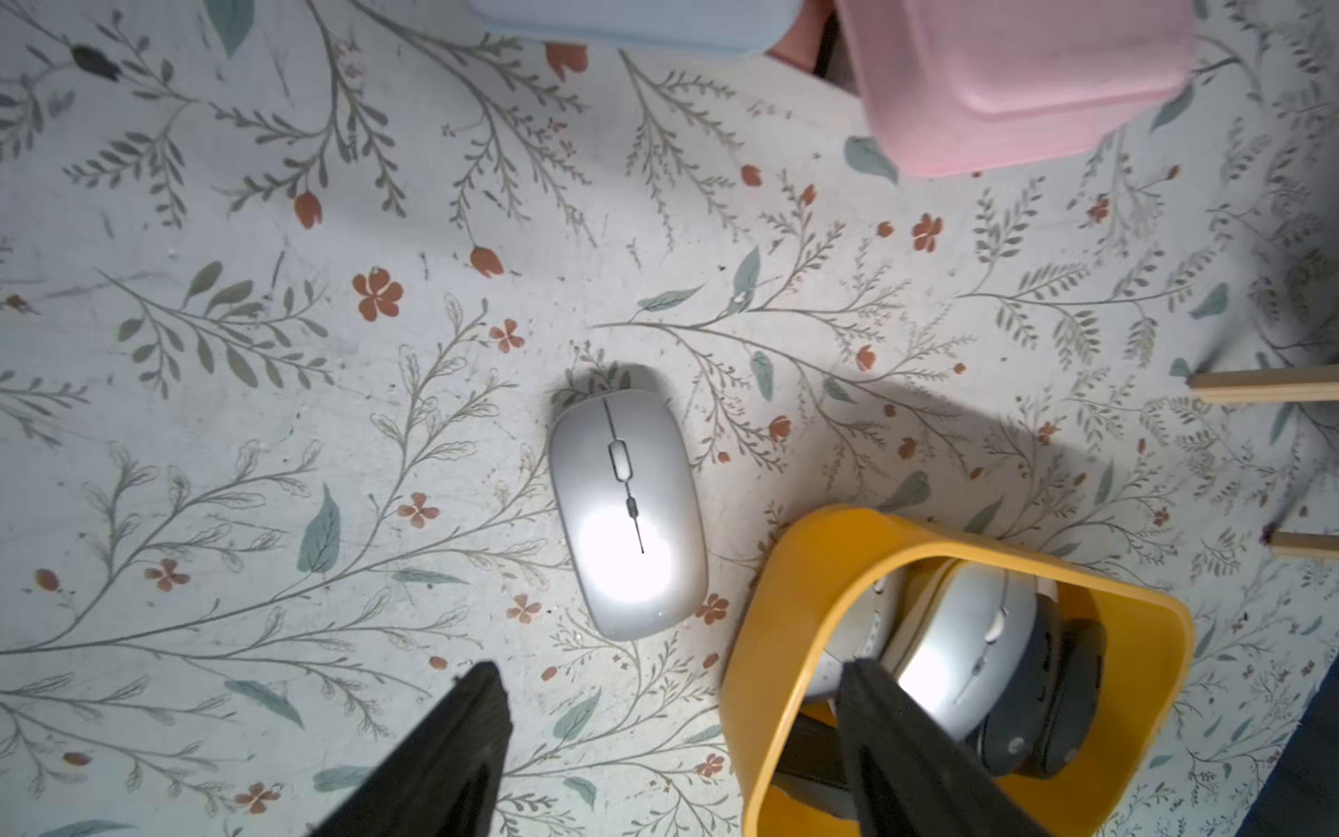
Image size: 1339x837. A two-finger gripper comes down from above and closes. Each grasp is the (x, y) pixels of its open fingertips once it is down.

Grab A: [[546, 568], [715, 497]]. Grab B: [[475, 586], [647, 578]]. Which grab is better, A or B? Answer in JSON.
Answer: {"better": "A", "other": "finger_hits_object"}

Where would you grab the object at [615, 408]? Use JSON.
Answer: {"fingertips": [[541, 545], [713, 489]]}

